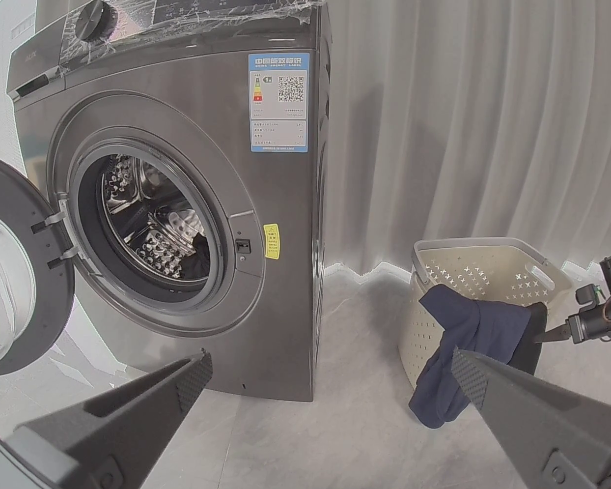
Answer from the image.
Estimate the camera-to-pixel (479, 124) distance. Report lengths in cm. about 70.6 centimetres
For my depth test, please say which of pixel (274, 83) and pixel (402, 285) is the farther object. pixel (402, 285)
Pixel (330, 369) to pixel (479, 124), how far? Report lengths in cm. about 93.6 centimetres
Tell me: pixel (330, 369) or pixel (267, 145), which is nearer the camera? pixel (267, 145)
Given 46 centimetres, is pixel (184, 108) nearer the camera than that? yes
